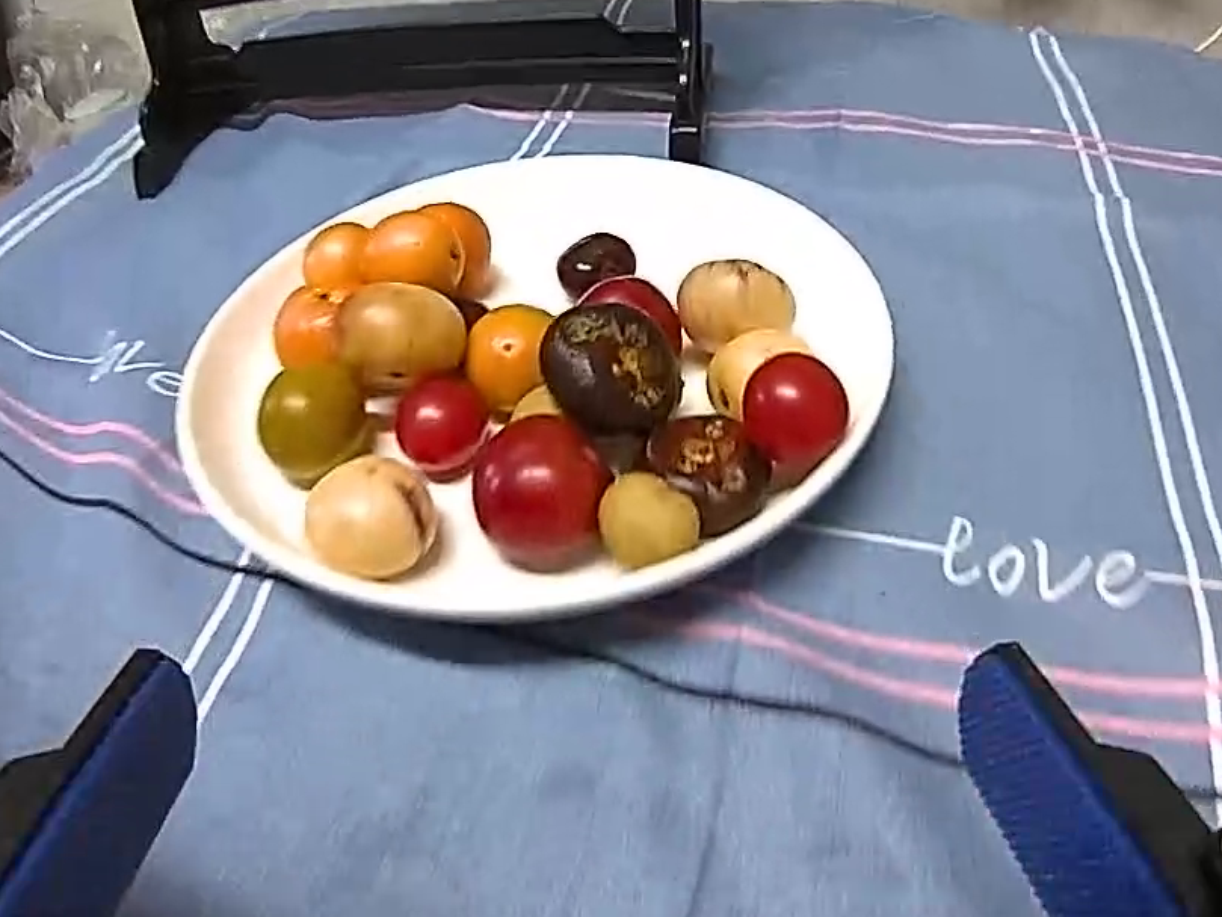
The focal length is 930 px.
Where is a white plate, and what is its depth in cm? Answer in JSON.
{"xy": [683, 213], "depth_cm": 39.5}
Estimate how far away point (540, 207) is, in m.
0.415
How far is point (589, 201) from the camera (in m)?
0.411
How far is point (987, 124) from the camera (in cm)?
45.8
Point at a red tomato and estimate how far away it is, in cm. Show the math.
Pixel: (540, 479)
Opposite edges: (496, 433), (584, 551)
Apparent span = √((584 - 496)² + (551 - 433)²) = 147 px
True span ≈ 4.2 cm
Distance = focal length × true span / apparent span = 930 × 4.2 / 147 = 26.6 cm
